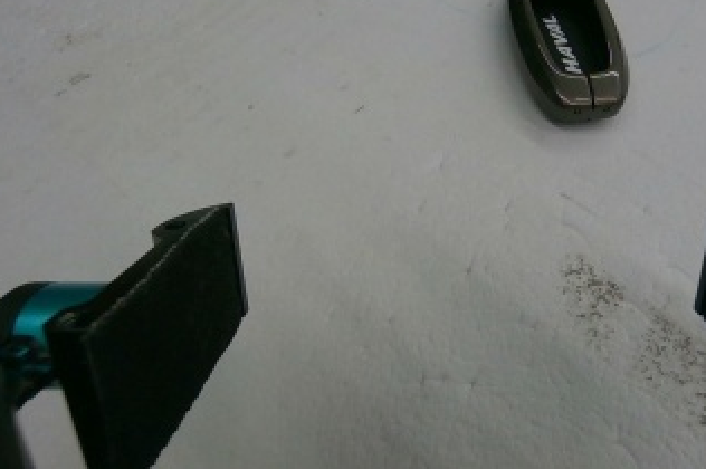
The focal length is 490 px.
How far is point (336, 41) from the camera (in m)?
0.21
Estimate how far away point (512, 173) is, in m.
0.17
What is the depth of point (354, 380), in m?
0.13
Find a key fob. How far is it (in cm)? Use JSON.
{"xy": [564, 23], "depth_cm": 19.4}
